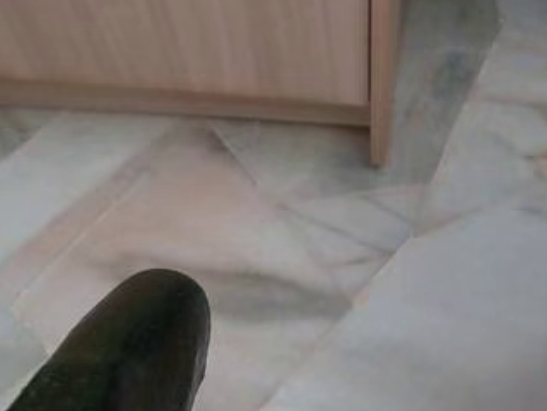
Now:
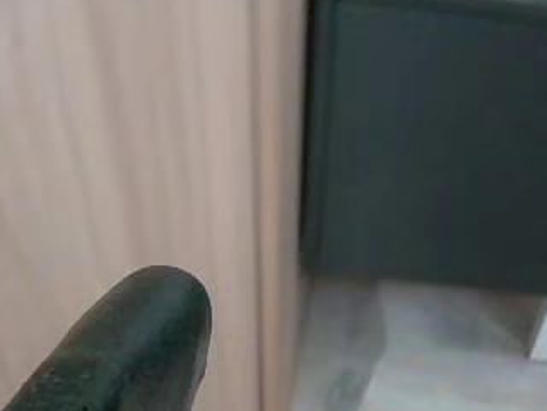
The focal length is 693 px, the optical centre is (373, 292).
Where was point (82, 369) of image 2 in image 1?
on the gripper
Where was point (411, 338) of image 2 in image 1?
[529, 21]
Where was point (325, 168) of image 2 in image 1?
out of view
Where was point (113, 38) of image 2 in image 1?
out of view
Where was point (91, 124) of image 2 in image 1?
out of view
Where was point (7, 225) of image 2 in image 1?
out of view
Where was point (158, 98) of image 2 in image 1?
out of view
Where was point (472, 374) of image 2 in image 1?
out of view
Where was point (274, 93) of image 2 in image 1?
out of view
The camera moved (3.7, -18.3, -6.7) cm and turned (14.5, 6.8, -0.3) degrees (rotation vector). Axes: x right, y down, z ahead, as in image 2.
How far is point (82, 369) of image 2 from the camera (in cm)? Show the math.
Match in image 1: it moves with the camera, so can't triangulate
Depth ≈ 7.1 cm
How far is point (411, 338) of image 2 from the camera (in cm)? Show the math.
Match in image 1: (529, 21)
Lens distortion: small
With the camera's turn undone = (529, 21) rotated by (-14.5, -6.8, 0.3) degrees = (438, 212)
Disparity in y = 212 − 338 = -126 px
Pixels from centre = 212 − 292 = -80 px
Depth = (focal length × move down − pixels from centre × move ahead) ÷ disparity = (693 × (-18.3) − (-80) × (-6.7)) ÷ (-126) = (-12681.9 − 536) ÷ (-126) = -13217.9 ÷ (-126) = 104.9 cm
